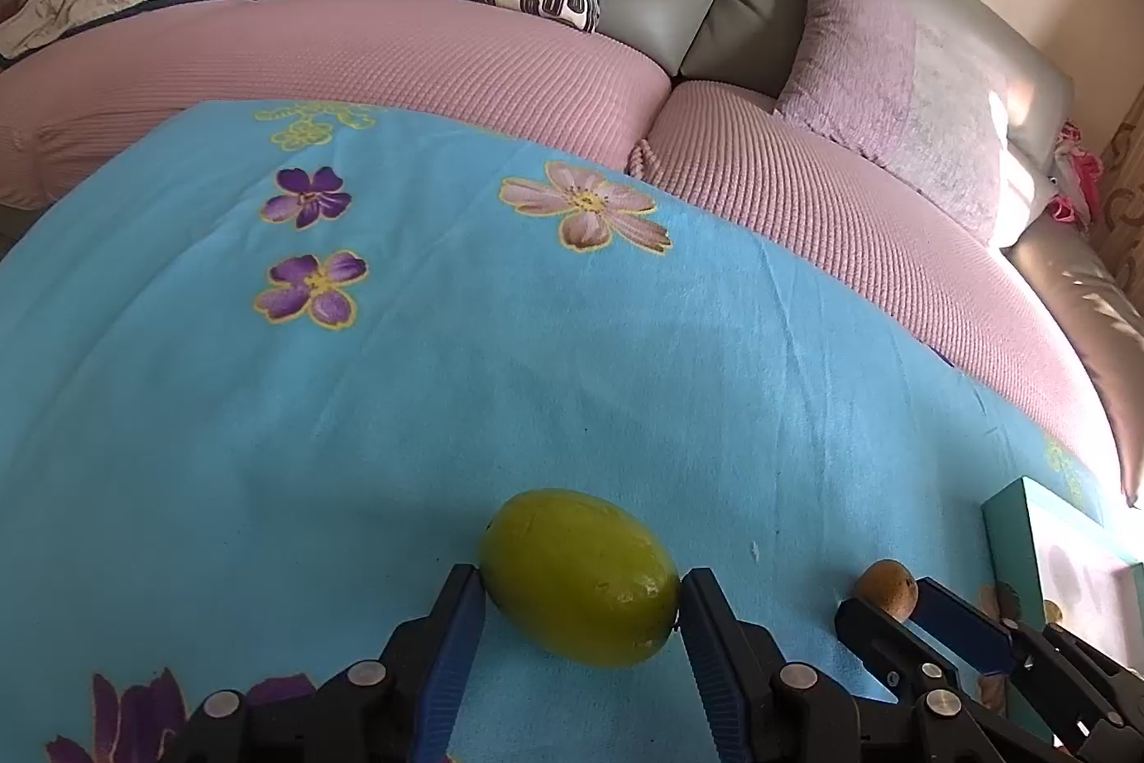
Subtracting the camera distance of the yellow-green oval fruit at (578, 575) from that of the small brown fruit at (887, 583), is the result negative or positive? Positive.
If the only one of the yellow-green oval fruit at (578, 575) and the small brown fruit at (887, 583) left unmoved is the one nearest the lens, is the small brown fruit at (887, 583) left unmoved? No.
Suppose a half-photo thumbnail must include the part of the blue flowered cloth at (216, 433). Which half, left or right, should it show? Left.
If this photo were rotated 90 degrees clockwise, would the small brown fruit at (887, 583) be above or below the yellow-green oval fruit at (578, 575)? Below.
